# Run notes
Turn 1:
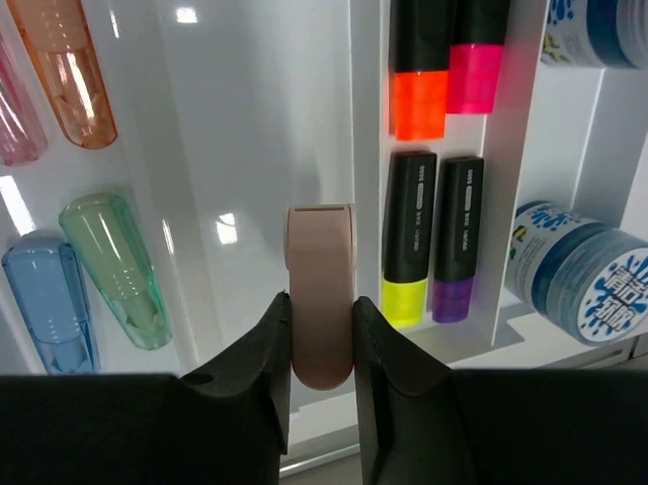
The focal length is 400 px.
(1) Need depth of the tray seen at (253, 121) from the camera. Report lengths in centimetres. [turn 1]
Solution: about 18.4 centimetres
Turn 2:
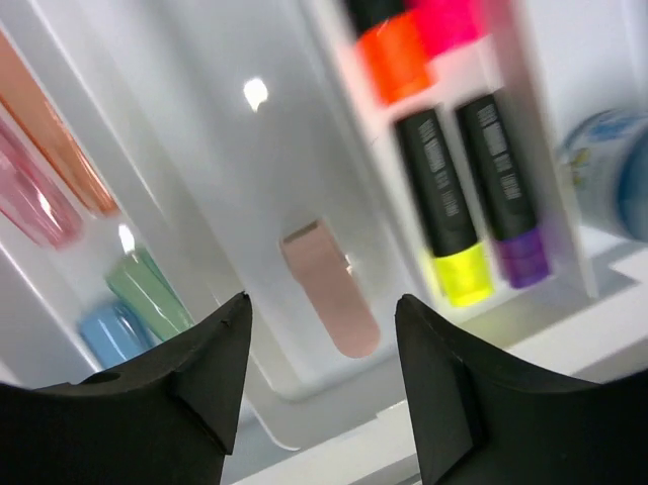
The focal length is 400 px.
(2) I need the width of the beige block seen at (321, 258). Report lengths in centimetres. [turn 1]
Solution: about 2.1 centimetres
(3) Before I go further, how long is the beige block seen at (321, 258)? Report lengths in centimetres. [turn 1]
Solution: about 6.2 centimetres
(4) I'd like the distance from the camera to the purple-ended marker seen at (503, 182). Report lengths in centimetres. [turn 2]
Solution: about 19.9 centimetres
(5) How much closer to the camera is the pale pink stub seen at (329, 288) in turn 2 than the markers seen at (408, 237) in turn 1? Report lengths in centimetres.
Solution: 4.2 centimetres
